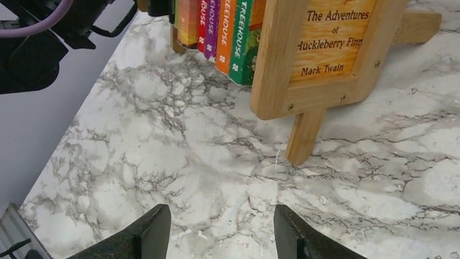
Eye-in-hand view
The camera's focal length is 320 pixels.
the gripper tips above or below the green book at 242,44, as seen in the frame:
below
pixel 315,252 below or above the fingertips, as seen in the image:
below
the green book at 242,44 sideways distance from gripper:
15 mm to the right
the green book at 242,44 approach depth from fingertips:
176 mm
